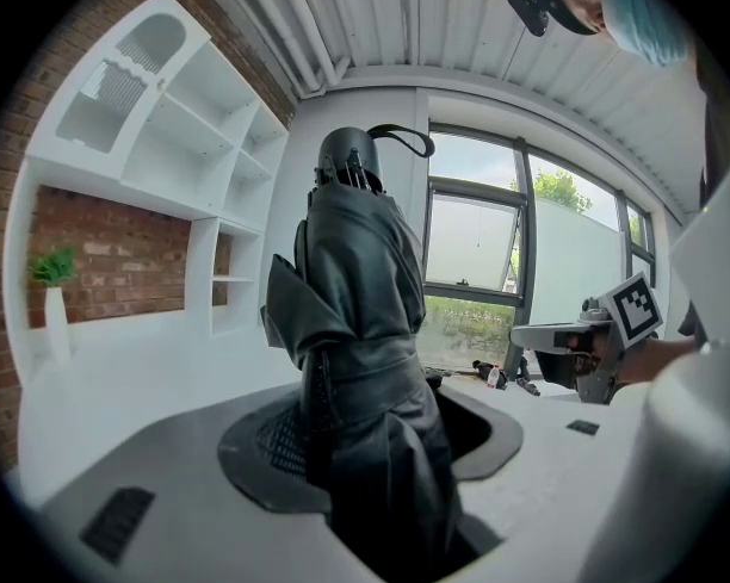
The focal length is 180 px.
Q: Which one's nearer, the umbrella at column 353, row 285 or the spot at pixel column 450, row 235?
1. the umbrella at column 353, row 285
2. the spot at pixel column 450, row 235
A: 1. the umbrella at column 353, row 285
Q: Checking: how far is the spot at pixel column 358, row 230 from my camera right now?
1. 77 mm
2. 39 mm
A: 1. 77 mm
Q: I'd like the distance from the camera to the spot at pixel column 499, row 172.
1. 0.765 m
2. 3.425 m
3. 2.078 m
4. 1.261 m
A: 4. 1.261 m
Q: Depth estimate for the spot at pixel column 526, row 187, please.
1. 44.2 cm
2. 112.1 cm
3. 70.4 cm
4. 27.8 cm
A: 2. 112.1 cm
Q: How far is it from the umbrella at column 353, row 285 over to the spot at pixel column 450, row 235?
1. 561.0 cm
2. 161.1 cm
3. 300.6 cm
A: 2. 161.1 cm
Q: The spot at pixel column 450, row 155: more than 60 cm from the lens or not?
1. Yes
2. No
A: 1. Yes
